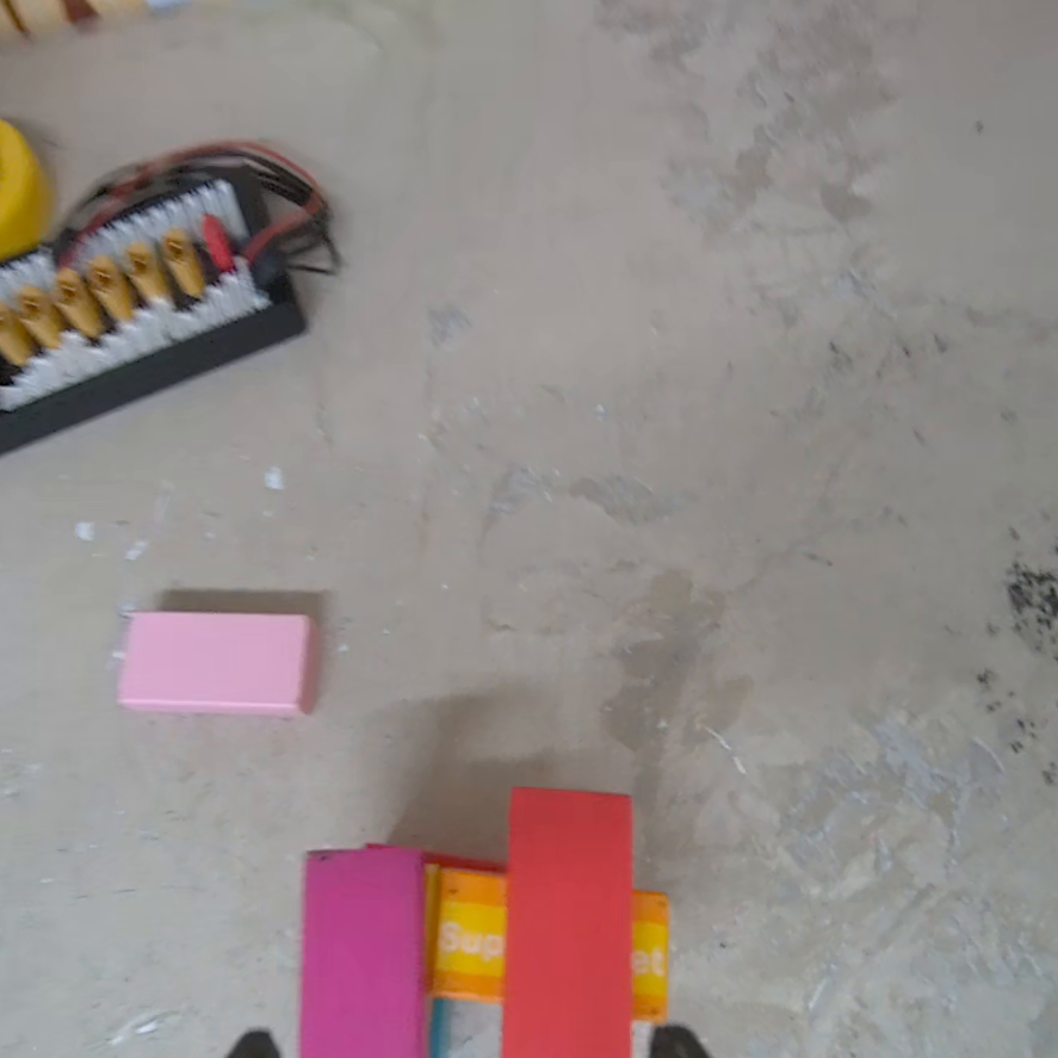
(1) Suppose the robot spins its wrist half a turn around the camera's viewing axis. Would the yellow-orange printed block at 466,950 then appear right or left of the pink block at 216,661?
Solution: left
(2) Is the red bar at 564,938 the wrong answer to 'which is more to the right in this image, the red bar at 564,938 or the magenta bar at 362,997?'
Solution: no
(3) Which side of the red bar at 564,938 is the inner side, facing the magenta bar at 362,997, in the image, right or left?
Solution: left
